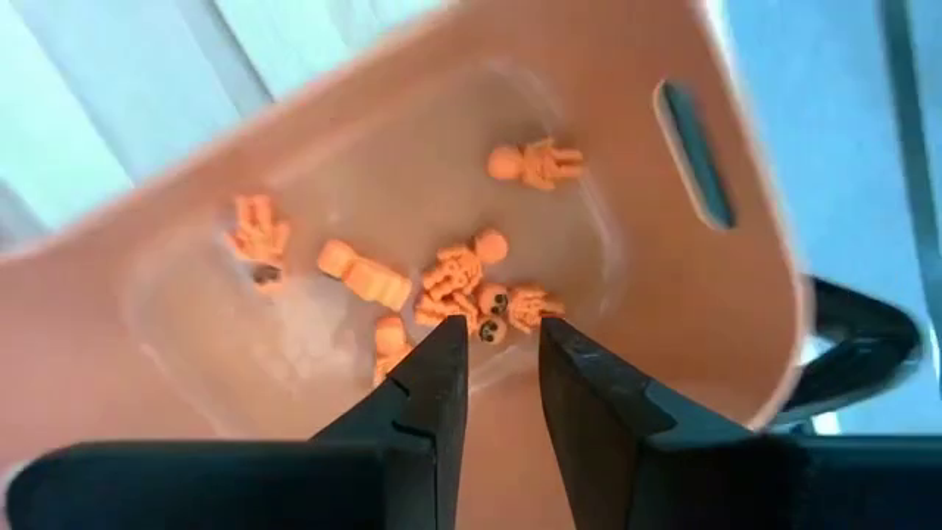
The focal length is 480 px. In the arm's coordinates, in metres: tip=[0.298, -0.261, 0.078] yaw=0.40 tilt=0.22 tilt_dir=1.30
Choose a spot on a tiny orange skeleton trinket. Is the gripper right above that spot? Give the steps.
Tiny orange skeleton trinket: pixel (256, 242)
Going straight down, the gripper lands at: (468, 278)
Offset right in the picture: about -0.074 m
Offset up in the picture: about 0.014 m
Picture right, in the arm's axes = (cos(yaw), sin(yaw)) = (cos(0.40), sin(0.40)) = (0.921, 0.389)
Picture up, in the arm's axes = (-sin(yaw), cos(yaw)) = (-0.389, 0.921)
Move = offset right * picture right + offset up * picture up = -0.074 * (0.921, 0.389) + 0.014 * (-0.389, 0.921) = (-0.074, -0.016) m
New position = tip + move = (0.298, -0.261) + (-0.074, -0.016) = (0.224, -0.277) m
Distance to move = sqrt((-0.074)^2 + (-0.016)^2) = 0.076 m
Lined up (within 0.02 m)? 0.076 >= 0.02, so no
